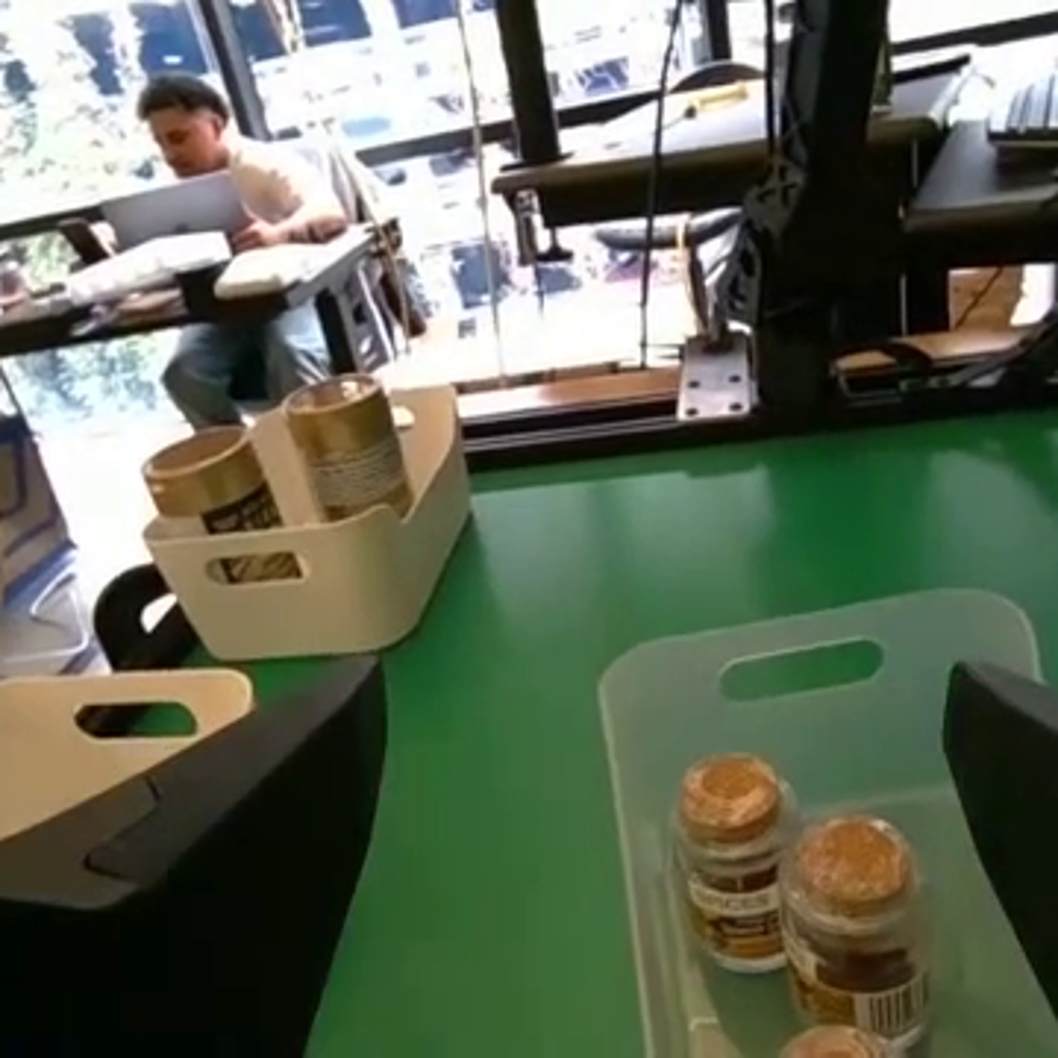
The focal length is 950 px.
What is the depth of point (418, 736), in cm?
44.1
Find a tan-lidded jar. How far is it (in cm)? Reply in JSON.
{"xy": [736, 797], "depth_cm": 27.8}
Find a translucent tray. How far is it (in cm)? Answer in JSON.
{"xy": [847, 736], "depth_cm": 33.9}
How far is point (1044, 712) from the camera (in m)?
0.088
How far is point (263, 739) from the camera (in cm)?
8.2
